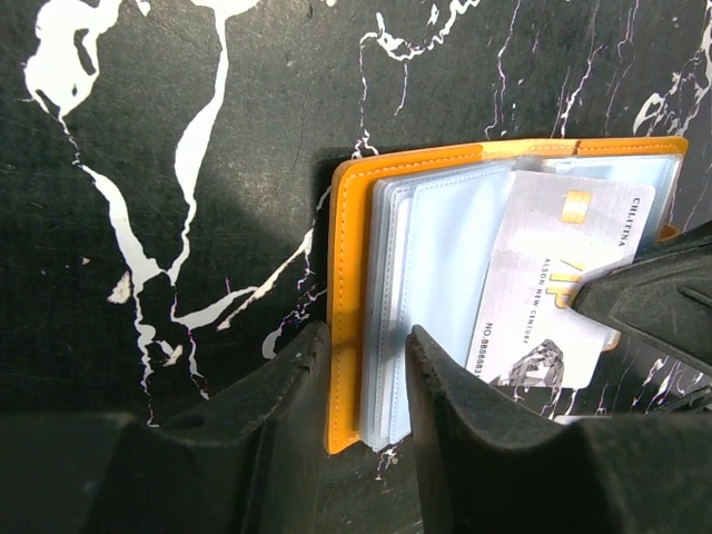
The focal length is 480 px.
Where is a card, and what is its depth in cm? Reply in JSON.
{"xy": [573, 225], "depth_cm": 16.9}
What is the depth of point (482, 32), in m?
0.140
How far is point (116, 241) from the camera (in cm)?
10.6
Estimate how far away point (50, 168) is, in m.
0.093
